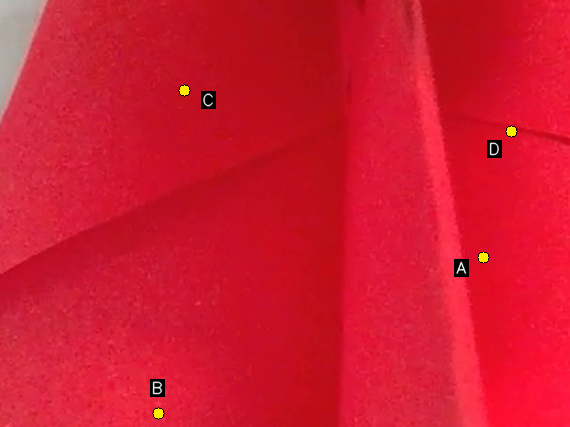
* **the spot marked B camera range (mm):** 89
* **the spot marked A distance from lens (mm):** 89
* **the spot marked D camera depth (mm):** 89
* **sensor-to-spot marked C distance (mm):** 90
